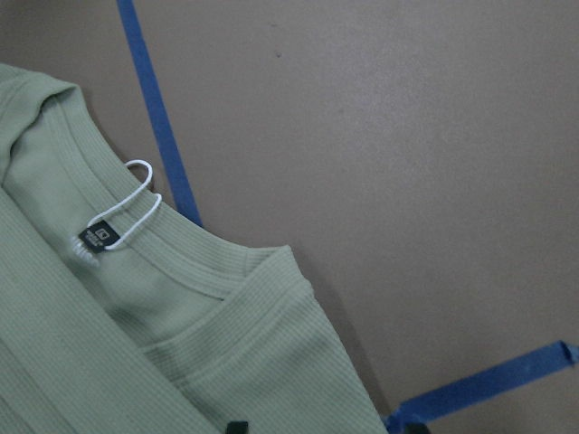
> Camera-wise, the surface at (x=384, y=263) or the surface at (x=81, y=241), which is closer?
the surface at (x=384, y=263)
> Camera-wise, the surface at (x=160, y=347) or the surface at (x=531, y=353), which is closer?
the surface at (x=531, y=353)
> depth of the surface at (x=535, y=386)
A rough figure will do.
~16 centimeters
